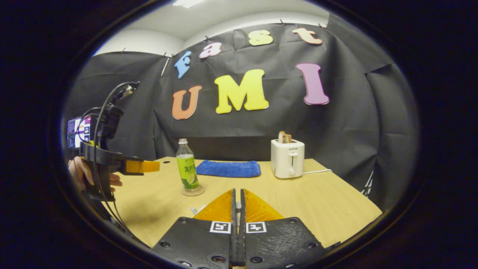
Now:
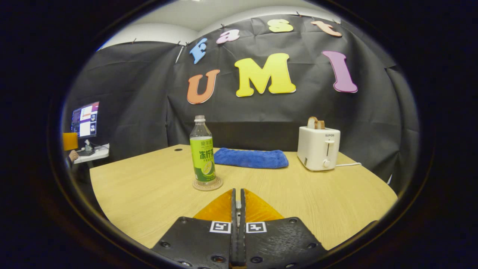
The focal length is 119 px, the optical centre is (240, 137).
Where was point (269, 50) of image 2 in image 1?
[247, 66]
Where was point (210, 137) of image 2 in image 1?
[191, 155]
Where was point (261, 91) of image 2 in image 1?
[238, 108]
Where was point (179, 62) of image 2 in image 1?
[164, 76]
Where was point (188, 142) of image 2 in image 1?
[174, 156]
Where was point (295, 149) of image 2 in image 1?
[269, 159]
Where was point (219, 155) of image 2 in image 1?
[202, 167]
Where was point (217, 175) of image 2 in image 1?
[200, 184]
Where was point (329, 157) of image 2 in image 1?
[294, 166]
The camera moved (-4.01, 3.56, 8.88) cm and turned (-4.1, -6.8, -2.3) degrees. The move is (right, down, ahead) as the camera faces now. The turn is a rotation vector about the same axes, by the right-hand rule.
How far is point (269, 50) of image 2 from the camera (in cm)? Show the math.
In image 1: (247, 66)
Lens distortion: too large to triangulate
Estimated depth ≈ 56.3 cm
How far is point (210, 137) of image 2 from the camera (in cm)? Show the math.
In image 1: (191, 155)
Lens distortion: small
Without the rotation = (191, 155) rotated by (4.1, 6.8, 2.3) degrees = (207, 144)
Shift in y = 144 - 137 = 7 px, too small to triangulate
Estimated depth ≈ 29.7 cm
